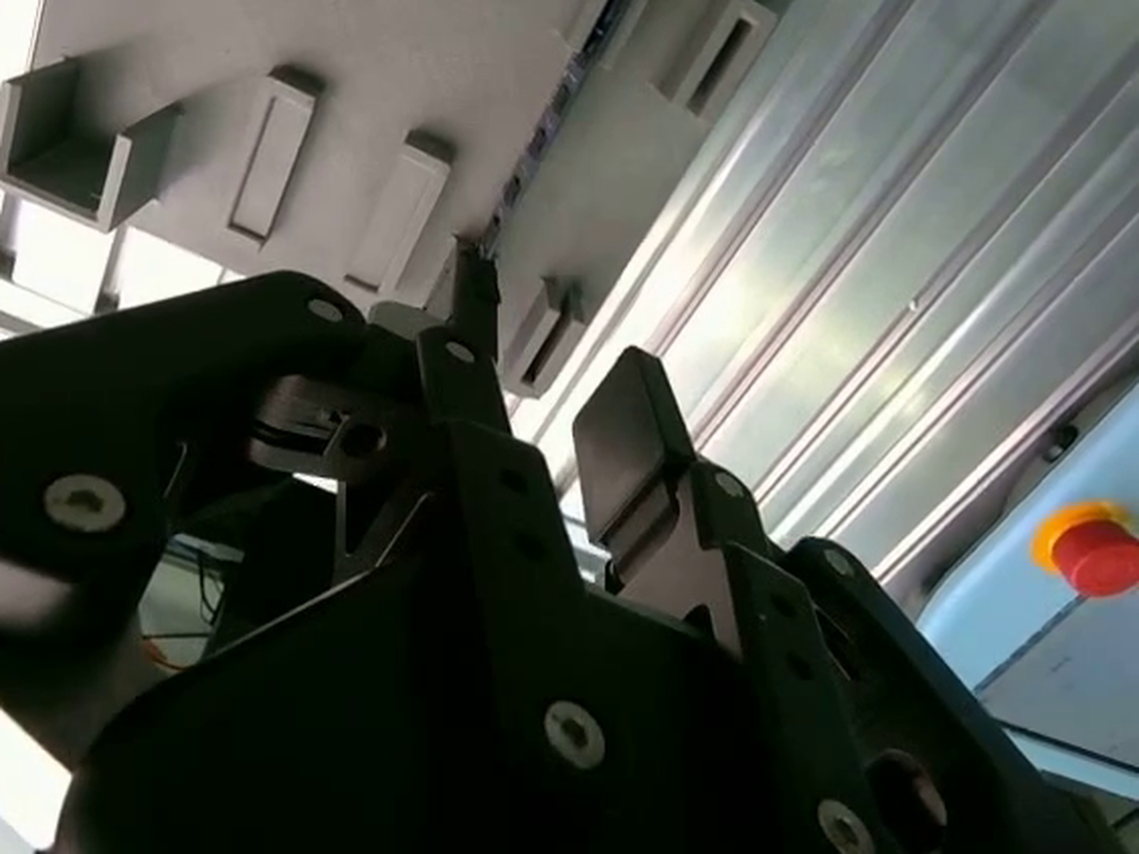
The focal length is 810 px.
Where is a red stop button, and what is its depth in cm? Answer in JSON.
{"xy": [1095, 549], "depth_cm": 29.4}
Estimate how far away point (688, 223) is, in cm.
28.7
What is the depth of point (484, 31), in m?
0.249
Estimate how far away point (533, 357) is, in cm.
28.5
